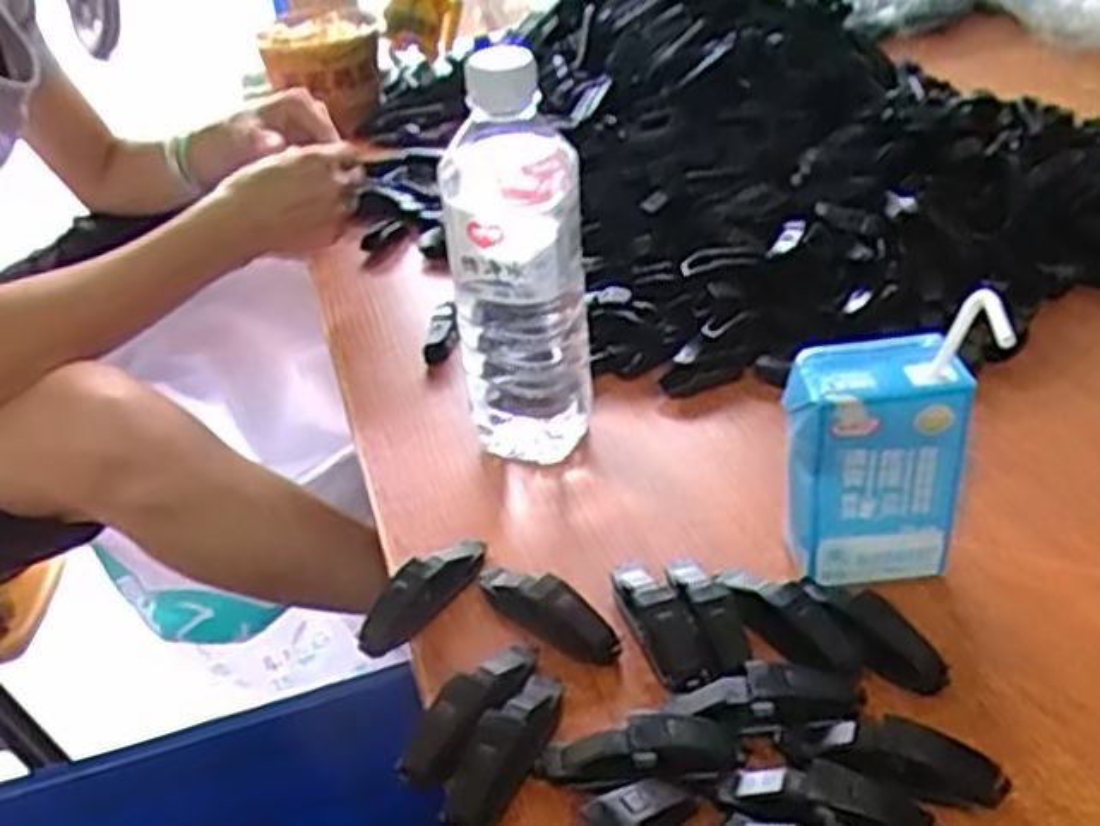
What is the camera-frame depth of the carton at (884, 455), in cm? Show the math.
Edge pixels: (995, 292), (804, 575)
Actual span parallel to the image plane ≈ 14.7 cm
Span in the image = √((995 − 804)² + (575 − 292)²) = 341 px
Focal length ≈ 1050 px
Depth = focal length × actual span ÷ span in the image = 1050 × 14.7 ÷ 341 = 45.3 cm
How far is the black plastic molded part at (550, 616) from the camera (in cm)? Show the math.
Edge pixels: (485, 568), (620, 653)
Actual span parallel to the image plane ≈ 6.9 cm
Span in the image = √((620 − 485)² + (653 − 568)²) = 160 px
Depth = focal length × actual span ÷ span in the image = 1050 × 6.9 ÷ 160 = 45.3 cm
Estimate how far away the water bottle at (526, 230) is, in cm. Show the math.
Edge pixels: (502, 44), (526, 463)
Actual span parallel to the image plane ≈ 21.3 cm
Span in the image = √((526 − 502)² + (463 − 44)²) = 420 px
Depth = focal length × actual span ÷ span in the image = 1050 × 21.3 ÷ 420 = 53.2 cm
